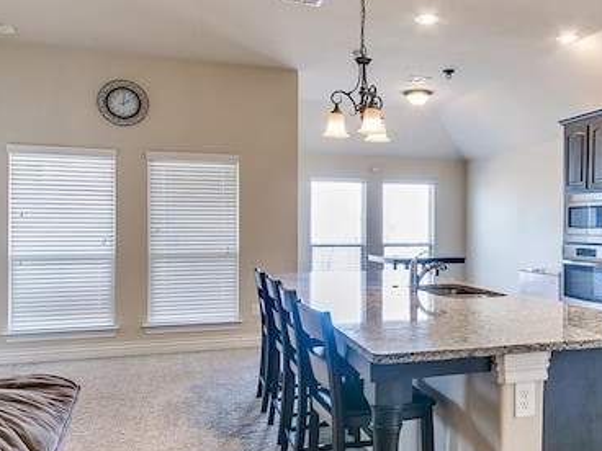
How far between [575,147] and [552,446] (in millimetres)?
4216

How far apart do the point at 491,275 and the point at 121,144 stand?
550 centimetres

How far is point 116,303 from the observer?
5.83 meters

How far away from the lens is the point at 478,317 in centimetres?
227

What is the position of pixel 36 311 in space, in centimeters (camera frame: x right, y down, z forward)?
(-241, 80, 570)

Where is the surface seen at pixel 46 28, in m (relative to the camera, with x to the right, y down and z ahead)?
(-2.09, -1.65, 5.17)

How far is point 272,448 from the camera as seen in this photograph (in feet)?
11.0

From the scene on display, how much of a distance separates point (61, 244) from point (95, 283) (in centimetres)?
48

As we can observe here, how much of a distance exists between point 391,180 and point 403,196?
34 centimetres

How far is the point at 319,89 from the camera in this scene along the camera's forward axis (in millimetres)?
6950

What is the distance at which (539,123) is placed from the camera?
6705 millimetres

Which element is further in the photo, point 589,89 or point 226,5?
point 589,89

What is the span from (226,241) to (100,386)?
1.85 m

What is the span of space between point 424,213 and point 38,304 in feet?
18.6

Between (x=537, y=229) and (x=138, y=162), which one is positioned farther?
(x=537, y=229)

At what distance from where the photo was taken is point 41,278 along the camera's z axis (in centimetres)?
571

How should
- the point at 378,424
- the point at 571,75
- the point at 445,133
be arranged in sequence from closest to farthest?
1. the point at 378,424
2. the point at 571,75
3. the point at 445,133

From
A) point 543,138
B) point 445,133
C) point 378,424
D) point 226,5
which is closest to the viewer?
point 378,424

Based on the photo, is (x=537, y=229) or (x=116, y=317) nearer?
(x=116, y=317)

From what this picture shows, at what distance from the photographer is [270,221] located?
604cm

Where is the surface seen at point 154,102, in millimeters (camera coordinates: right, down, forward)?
(-1396, -1205, 5868)

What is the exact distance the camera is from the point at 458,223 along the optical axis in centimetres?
918

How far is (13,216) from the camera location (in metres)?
5.66
